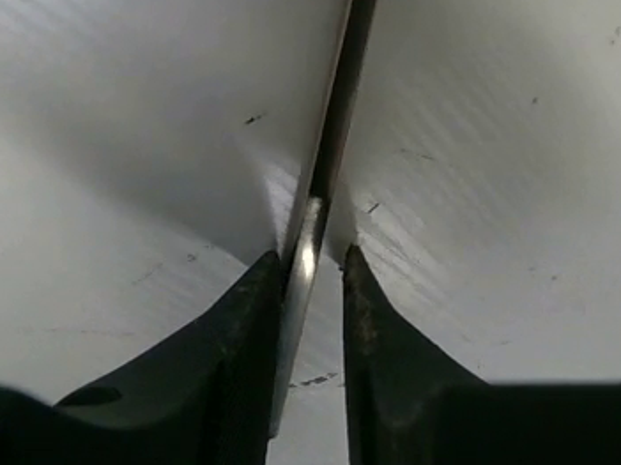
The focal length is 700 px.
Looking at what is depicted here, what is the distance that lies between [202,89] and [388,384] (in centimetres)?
6.6

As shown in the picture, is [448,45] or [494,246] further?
[494,246]

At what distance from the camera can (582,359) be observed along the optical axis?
179mm

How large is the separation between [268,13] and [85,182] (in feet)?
0.157

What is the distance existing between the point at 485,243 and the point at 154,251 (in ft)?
0.231

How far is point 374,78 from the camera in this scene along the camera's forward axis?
0.123 m

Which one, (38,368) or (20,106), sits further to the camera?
(38,368)

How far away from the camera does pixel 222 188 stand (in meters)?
0.136

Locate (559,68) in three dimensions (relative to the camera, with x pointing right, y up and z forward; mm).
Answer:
(46, 30, 125)

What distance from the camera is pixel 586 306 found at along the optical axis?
0.167 meters

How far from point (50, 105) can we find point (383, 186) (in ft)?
0.209

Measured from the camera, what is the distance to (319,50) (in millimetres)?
119

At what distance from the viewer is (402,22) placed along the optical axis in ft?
0.383

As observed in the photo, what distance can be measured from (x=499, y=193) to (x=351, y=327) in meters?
0.052

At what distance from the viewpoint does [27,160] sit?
128 millimetres

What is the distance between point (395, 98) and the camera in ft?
0.414

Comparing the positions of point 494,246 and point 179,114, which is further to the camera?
point 494,246

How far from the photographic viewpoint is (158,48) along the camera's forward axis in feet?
0.381

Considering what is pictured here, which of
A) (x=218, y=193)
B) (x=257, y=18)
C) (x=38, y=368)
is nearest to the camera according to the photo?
(x=257, y=18)

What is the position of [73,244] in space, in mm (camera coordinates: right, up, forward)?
(-47, -2, 141)

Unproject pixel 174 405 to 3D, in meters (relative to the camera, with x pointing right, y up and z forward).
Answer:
(-0.013, -0.017, 0.070)

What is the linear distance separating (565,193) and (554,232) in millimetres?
10

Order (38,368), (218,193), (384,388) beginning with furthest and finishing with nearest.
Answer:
1. (38,368)
2. (218,193)
3. (384,388)
